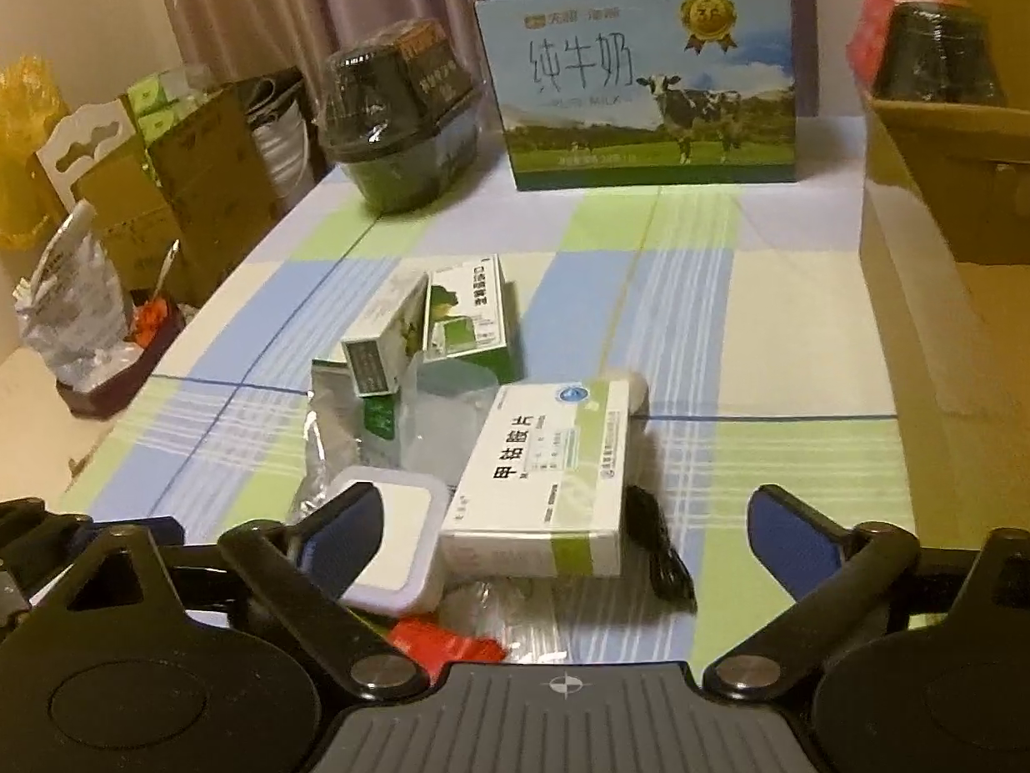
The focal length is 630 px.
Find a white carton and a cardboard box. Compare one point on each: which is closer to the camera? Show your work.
White carton: at (536, 509), depth ≈ 24.5 cm
Cardboard box: at (652, 72), depth ≈ 50.8 cm
Depths: 24.5 < 50.8
Closer: white carton
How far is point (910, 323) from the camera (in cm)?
29.2
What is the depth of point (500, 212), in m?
0.596
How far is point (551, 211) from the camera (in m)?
0.579
